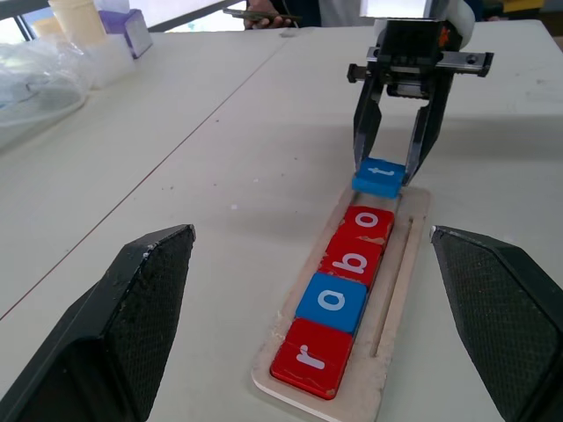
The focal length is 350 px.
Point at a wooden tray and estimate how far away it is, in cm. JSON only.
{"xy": [356, 402], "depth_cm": 15.5}
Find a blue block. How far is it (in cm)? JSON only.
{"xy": [332, 301], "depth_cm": 18.9}
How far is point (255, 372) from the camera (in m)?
0.170
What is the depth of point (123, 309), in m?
0.062
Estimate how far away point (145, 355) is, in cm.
6.9
